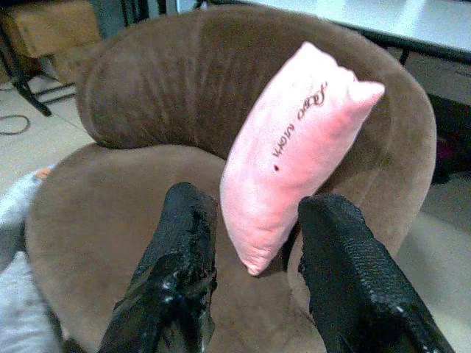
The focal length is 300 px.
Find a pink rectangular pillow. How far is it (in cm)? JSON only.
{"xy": [294, 154], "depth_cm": 44.1}
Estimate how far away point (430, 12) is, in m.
0.861
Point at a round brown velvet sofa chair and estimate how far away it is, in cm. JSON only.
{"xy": [147, 184], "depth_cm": 71.6}
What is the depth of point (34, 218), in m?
0.644
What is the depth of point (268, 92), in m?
0.537
